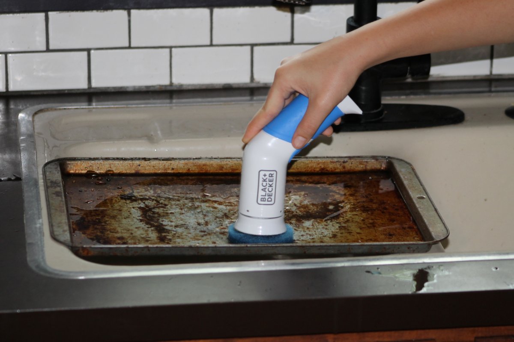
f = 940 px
Give an estimate of the overall length of the blue scrub pad. Tell me briefly.
Answer:
0.08 m end to end.
How long would the white subway tile seen at 87,30 be if I held it up to a ruler? Tell me briefly.
Answer:
Looks like 0.13 m.
What's the straight distance from the blue scrub pad seen at 259,238 over to the white subway tile seen at 87,30? Tell me briefly.
Answer:
They're about 0.61 m apart.
The rusty sheet pan: how long? Tell me briefly.
Answer:
About 0.52 m.
between the white subway tile seen at 87,30 and the blue scrub pad which is further from camera
Tell me briefly.
Answer:
I think the white subway tile.
